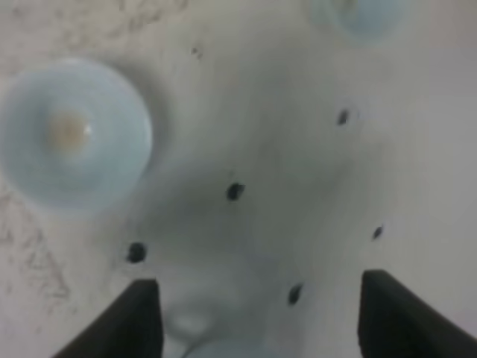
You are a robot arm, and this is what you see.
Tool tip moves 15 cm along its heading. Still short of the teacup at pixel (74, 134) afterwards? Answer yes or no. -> no
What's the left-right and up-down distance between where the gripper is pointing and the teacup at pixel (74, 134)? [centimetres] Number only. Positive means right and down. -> -7.6, -1.7
